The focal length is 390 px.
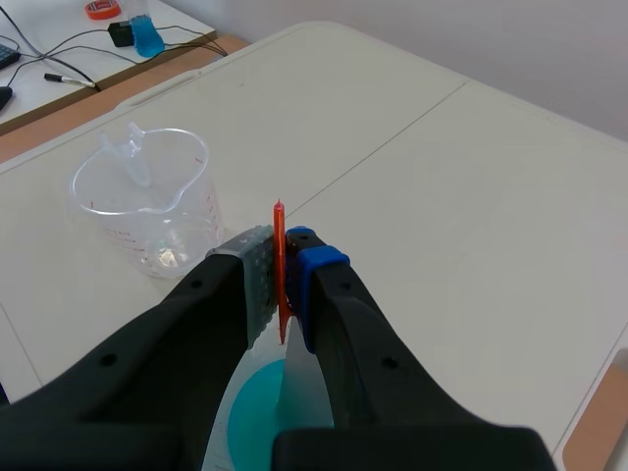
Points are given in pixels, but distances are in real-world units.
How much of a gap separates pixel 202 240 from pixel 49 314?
0.439 feet

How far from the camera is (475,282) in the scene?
30.7cm

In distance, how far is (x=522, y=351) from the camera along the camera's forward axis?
27.3 centimetres

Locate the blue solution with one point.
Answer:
(258, 416)

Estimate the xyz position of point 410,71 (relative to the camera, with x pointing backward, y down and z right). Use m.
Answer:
(-0.485, -0.206, 0.116)

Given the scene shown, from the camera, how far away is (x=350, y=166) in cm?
38.6

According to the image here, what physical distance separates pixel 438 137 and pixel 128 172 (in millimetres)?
302

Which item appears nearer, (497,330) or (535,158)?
(497,330)

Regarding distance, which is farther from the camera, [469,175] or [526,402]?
[469,175]

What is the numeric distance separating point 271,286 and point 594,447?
25.9 centimetres

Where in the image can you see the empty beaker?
[147,198]

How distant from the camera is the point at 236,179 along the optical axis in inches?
14.96

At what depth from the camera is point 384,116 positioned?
432mm

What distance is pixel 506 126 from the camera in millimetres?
418

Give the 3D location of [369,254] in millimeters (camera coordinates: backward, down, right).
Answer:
(-324, 18, 42)

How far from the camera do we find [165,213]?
245mm

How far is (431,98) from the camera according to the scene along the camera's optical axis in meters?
0.45

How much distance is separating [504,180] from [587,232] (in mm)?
84

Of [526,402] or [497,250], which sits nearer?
[526,402]
